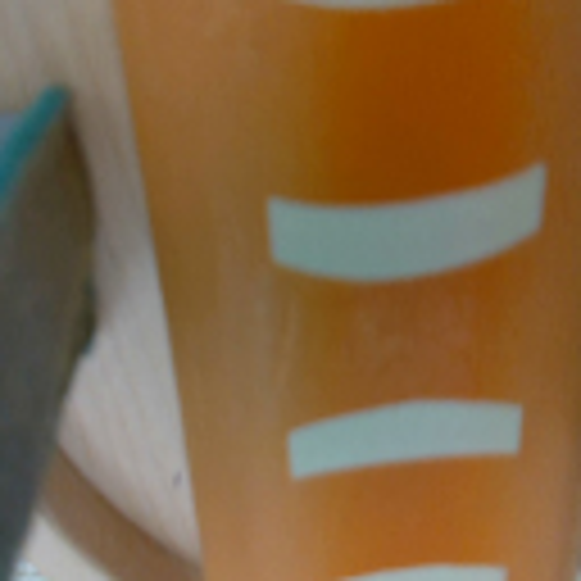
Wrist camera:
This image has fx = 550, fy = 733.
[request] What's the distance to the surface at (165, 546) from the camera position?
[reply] 89 mm
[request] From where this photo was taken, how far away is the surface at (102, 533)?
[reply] 84 mm
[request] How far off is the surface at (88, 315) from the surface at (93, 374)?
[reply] 8 mm
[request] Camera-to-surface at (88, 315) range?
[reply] 73 mm
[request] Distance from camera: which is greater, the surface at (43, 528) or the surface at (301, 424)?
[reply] The surface at (43, 528)
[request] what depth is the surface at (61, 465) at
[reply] 83 mm
